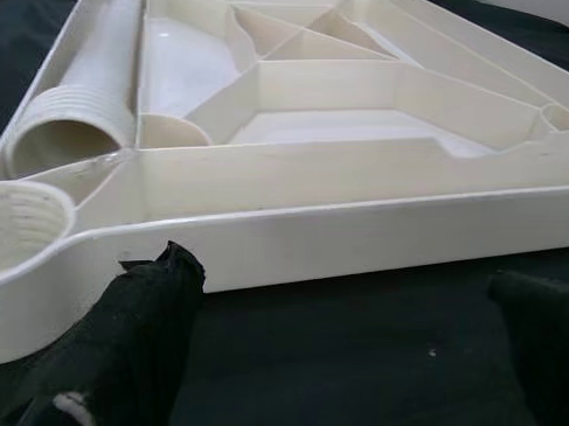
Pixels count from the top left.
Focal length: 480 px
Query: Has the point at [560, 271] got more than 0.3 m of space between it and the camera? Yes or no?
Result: no
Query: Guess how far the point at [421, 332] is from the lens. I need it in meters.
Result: 0.180 m
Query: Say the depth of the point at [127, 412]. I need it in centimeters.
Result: 6.8 cm
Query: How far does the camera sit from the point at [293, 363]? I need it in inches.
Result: 6.6 in
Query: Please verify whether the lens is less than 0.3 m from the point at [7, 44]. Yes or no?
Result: no
